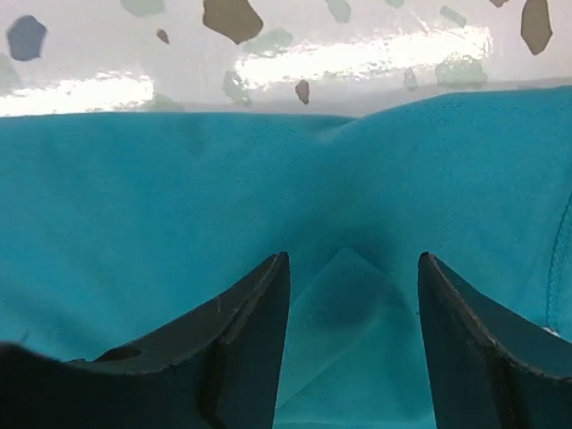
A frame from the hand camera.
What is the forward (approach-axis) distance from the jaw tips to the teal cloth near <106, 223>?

I'd say 2.2 cm.

